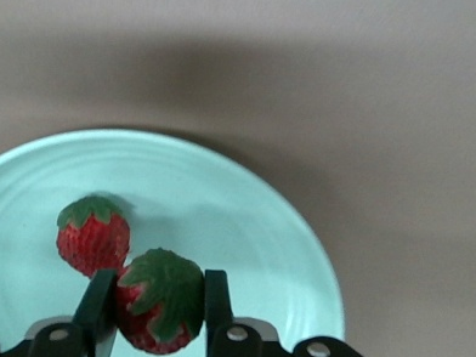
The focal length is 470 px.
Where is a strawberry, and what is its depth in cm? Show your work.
Position in the image: (94, 232)
Edges: (57, 236), (129, 236)
Size in the image = 129 - 57 = 72 px
Actual size ~ 3.1 cm
Distance from the camera = focal length * actual size / size in the image = 470 * 3.1 / 72 = 20.2 cm
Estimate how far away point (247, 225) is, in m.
0.215
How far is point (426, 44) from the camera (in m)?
0.192
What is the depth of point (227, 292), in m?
0.144
